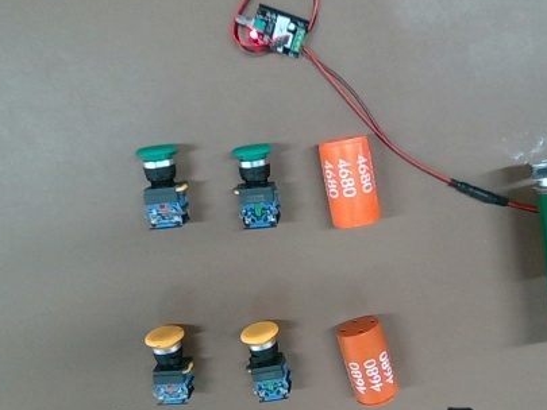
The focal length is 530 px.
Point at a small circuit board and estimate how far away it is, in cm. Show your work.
Pixel: (280, 30)
Edge pixels: (253, 22), (302, 40)
Size in pixels = √((302 - 253)² + (40 - 22)²) = 52 px
True size ≈ 4.7 cm
Depth = focal length × true size / size in pixels = 530 × 4.7 / 52 = 47.9 cm
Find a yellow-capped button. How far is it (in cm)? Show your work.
Pixel: (257, 333)
Edge pixels: (240, 336), (279, 330)
Size in pixels = √((279 - 240)² + (336 - 330)²) = 39 px
True size ≈ 3.9 cm
Depth = focal length × true size / size in pixels = 530 × 3.9 / 39 = 53.0 cm
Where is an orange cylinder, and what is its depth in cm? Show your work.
Pixel: (365, 352)
Edge pixels: (355, 318), (379, 405)
Size in pixels = √((379 - 355)² + (405 - 318)²) = 90 px
True size ≈ 8.9 cm
Depth = focal length × true size / size in pixels = 530 × 8.9 / 90 = 52.4 cm
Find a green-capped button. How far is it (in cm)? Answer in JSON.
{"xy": [250, 151], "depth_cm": 48.0}
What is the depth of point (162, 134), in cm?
51.3
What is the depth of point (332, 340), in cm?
55.5
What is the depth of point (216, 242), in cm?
53.6
